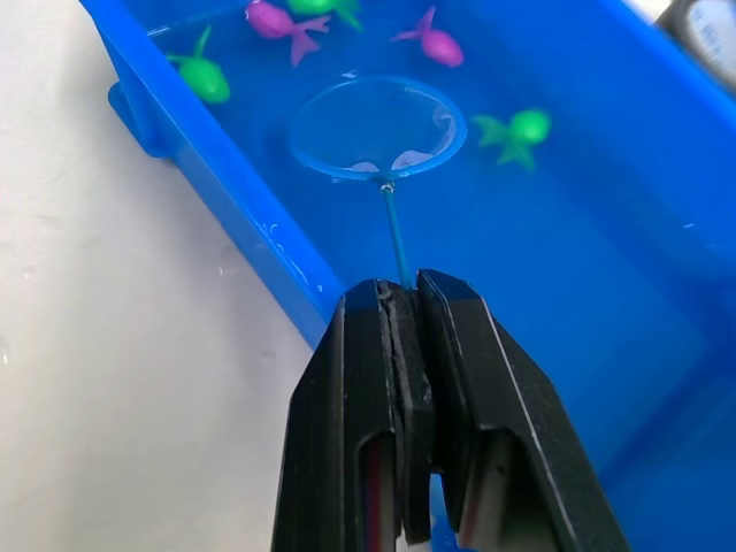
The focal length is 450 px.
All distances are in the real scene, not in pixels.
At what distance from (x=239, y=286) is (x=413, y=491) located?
13.4cm

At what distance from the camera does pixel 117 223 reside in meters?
0.181

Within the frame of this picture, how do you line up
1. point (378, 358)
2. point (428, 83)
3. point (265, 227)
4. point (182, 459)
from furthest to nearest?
1. point (428, 83)
2. point (182, 459)
3. point (265, 227)
4. point (378, 358)

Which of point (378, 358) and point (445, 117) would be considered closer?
point (378, 358)

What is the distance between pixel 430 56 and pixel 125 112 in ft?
0.464

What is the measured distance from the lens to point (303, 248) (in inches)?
4.37

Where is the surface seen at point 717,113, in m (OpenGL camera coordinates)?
(0.135, 0.062, -0.171)

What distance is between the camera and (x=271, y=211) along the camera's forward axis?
0.375 ft

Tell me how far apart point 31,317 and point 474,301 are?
0.555ft

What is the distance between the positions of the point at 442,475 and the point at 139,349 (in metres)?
0.138

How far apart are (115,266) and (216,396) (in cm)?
6.5

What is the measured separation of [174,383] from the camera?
16.4 cm

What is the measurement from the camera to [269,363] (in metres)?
0.173

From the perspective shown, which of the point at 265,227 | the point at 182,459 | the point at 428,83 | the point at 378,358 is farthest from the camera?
the point at 428,83

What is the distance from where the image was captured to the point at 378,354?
0.209ft

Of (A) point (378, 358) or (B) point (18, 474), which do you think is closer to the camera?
(A) point (378, 358)

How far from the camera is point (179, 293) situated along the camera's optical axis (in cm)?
17.4

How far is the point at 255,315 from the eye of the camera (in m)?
0.178

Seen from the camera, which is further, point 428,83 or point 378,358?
point 428,83

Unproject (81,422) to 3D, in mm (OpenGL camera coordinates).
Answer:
(-99, -52, -153)

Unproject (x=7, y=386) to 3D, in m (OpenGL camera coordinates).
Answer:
(-0.126, -0.040, -0.155)

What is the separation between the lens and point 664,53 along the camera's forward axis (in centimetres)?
17.6

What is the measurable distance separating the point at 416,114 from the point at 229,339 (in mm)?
117
